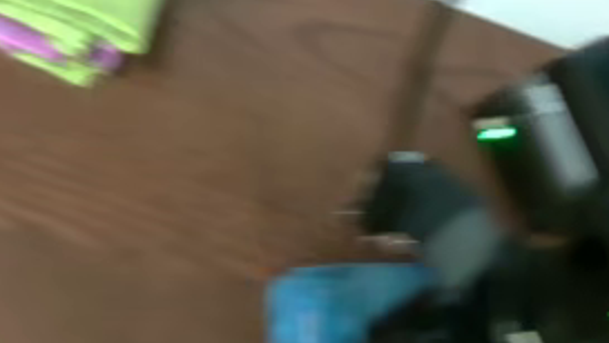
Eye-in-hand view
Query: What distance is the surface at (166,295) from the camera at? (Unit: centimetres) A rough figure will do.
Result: 49
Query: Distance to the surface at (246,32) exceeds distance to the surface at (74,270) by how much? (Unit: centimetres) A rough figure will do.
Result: 15
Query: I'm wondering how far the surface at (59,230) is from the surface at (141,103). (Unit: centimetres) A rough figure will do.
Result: 12
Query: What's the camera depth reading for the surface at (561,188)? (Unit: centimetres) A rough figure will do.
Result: 26
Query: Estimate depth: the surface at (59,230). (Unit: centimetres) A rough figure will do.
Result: 50
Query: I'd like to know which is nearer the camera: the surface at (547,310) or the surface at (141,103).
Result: surface at (547,310)
